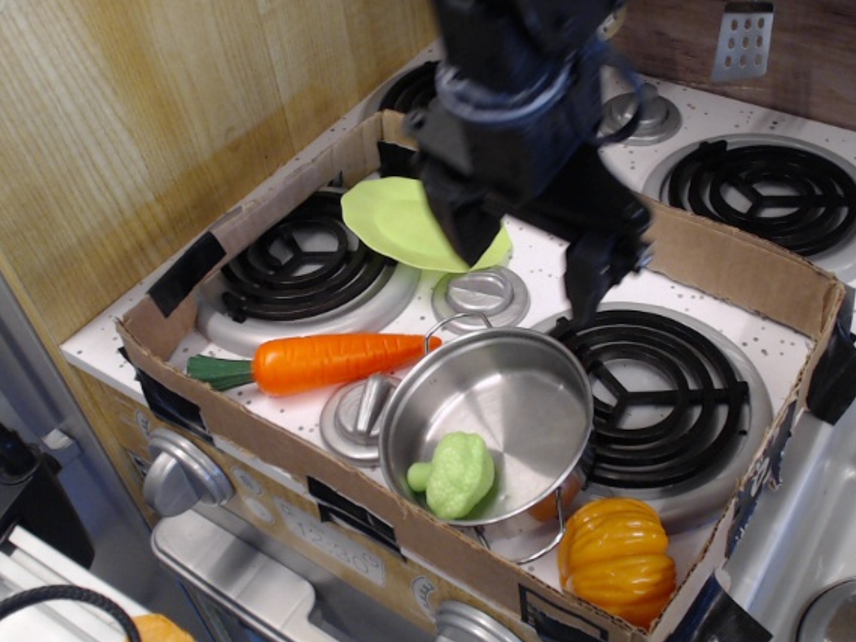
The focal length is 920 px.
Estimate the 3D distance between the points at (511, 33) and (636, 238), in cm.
8.8
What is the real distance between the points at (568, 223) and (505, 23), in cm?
9.4
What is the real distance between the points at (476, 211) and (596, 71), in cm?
8.3
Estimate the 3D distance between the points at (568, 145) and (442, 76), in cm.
5.3
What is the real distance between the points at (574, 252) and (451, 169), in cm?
6.1
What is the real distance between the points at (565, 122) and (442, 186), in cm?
6.0
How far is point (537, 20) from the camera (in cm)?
24.3
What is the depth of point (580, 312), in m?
0.348
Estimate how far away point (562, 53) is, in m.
0.262
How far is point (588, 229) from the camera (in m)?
0.313
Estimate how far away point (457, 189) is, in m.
0.344
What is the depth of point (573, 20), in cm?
25.8
